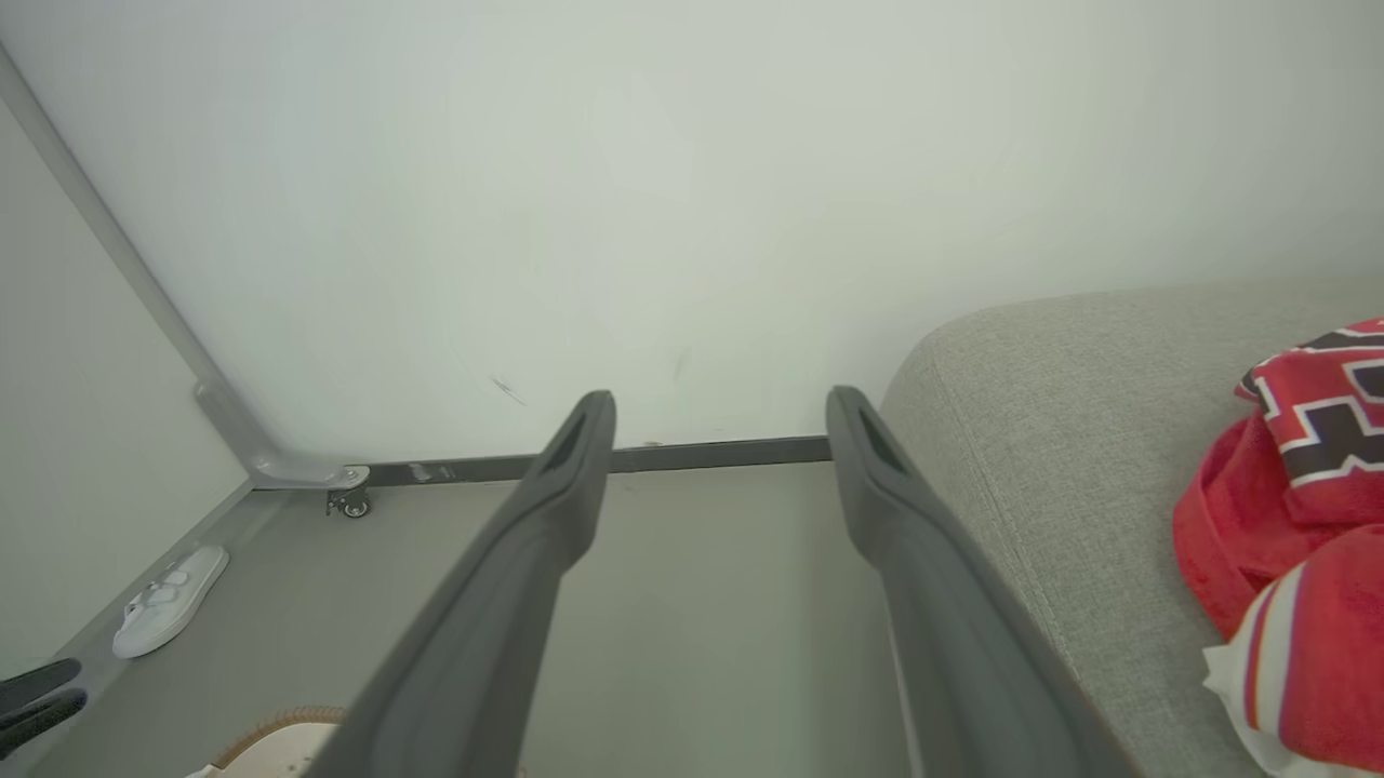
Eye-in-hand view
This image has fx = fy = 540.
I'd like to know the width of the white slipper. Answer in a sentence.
Measured across, the white slipper comes to 7.3 cm.
